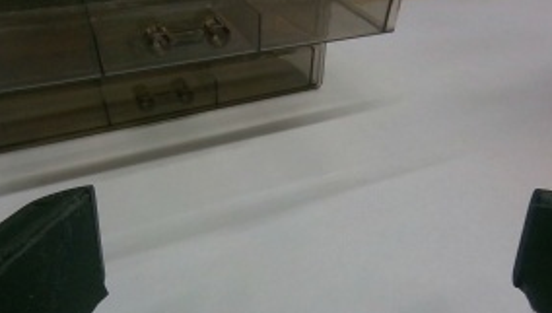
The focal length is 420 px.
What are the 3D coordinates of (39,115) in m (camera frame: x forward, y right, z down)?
(0.246, -0.140, -0.024)

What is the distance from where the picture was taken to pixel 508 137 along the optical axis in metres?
0.278

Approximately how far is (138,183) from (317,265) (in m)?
0.108

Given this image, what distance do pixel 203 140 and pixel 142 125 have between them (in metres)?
0.044

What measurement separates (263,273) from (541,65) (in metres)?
0.329

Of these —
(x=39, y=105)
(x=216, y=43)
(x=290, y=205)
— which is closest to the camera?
(x=216, y=43)

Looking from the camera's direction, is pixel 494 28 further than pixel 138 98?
Yes

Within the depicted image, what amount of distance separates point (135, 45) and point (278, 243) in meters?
0.109

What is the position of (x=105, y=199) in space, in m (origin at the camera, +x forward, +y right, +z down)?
(0.217, -0.089, 0.023)

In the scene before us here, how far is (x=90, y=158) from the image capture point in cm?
24.5

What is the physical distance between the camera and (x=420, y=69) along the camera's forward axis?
35.8 centimetres

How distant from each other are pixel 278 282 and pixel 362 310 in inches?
1.43

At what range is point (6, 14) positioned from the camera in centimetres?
16.1

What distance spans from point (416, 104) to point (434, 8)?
233mm

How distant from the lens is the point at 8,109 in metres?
0.237

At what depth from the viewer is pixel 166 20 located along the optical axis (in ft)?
0.601

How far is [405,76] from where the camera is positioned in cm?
34.4

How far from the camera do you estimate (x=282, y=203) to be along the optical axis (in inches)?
8.63

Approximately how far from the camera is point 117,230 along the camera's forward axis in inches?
7.87

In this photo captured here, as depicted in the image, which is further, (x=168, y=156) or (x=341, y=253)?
(x=168, y=156)

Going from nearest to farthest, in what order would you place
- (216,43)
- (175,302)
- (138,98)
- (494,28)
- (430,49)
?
(175,302) → (216,43) → (138,98) → (430,49) → (494,28)

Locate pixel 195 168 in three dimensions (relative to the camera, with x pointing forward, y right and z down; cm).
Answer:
(24.0, -4.6, 0.7)

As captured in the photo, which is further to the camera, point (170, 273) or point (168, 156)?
point (168, 156)
